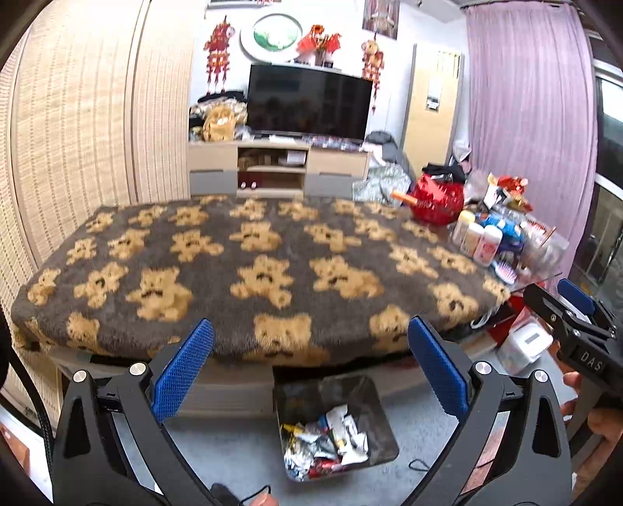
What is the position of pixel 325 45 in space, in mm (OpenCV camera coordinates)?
(121, -1813, 1536)

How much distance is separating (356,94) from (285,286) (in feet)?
6.833

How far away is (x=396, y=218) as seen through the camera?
2.378 ft

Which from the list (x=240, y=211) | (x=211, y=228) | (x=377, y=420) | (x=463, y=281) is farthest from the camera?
(x=240, y=211)

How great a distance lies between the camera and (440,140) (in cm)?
175.9

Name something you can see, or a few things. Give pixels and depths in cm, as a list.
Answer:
- TV stand [278,167]: 172.4 cm
- dark square trash bin [374,405]: 39.1 cm

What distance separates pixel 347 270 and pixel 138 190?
0.840m

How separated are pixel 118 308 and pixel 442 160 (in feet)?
7.608

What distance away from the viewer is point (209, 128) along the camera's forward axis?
144.8 centimetres

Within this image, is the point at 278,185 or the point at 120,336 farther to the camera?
the point at 278,185

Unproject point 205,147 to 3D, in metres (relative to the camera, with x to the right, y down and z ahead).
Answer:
(-0.758, -0.735, 1.473)

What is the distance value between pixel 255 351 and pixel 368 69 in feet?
8.174

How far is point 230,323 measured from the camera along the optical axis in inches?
12.14

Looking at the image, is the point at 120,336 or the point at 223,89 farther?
the point at 223,89

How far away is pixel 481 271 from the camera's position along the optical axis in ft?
1.652

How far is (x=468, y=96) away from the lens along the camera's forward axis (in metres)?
1.586

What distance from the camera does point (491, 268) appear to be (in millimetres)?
540

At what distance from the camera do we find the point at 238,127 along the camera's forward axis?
161.9 cm
